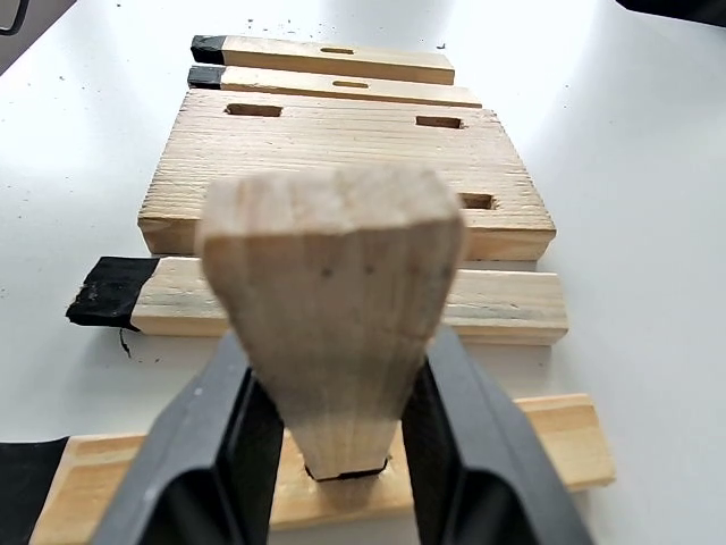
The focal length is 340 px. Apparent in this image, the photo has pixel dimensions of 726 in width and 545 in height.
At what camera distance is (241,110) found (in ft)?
0.766

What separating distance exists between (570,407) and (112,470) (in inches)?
6.93

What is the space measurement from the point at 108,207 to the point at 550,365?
26.2 cm

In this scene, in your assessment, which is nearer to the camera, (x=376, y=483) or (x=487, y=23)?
(x=376, y=483)

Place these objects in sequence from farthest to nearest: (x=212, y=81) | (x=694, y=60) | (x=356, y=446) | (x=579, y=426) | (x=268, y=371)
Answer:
1. (x=694, y=60)
2. (x=212, y=81)
3. (x=579, y=426)
4. (x=356, y=446)
5. (x=268, y=371)

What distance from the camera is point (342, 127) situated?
0.221m

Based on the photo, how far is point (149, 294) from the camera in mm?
159

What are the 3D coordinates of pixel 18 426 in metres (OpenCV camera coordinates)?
(-0.134, 0.053, 0.136)

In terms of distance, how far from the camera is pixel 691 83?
0.360m

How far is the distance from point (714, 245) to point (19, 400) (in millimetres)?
399

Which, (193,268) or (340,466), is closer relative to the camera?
(340,466)

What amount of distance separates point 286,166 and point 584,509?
21.1cm

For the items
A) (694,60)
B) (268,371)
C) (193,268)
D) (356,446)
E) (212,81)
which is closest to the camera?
(268,371)

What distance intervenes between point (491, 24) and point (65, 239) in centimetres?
48.0

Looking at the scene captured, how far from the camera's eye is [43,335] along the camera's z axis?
0.530 ft

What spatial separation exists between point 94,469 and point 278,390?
0.340ft

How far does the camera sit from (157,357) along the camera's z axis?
0.524 feet

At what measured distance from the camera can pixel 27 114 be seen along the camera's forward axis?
0.839 ft

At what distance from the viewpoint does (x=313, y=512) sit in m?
0.103

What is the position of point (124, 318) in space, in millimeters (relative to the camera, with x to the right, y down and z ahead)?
(-101, 11, 154)

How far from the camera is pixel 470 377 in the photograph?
2.54 inches

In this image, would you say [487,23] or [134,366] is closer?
[134,366]

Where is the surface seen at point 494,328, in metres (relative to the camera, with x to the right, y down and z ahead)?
(0.068, 0.017, 0.163)
